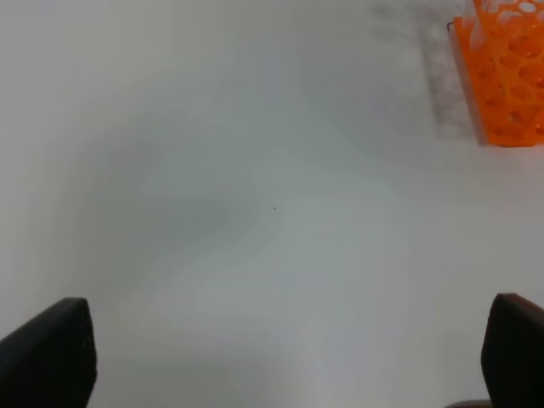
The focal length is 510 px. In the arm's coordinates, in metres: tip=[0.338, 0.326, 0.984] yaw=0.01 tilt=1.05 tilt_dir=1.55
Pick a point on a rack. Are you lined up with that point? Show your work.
Rack: at (506, 76)
Spot straight below the gripper: below the image
Offset right in the image ≈ 0.205 m
Offset up in the image ≈ 0.306 m
Image right, in the arm's axes = (cos(yaw), sin(yaw)) = (cos(0.01), sin(0.01)) = (1.000, 0.010)
Image up, in the arm's axes = (-sin(yaw), cos(yaw)) = (-0.010, 1.000)
Move = offset right × image right + offset up × image up = 0.205 × (1.000, 0.010) + 0.306 × (-0.010, 1.000) = (0.202, 0.308) m
Goal = tip + move = (0.338, 0.326) + (0.202, 0.308) = (0.540, 0.634) m
Distance to move = √(0.202² + 0.308²) = 0.368 m
Lined up (within 0.02 m)? 0.368 ≥ 0.02, so no
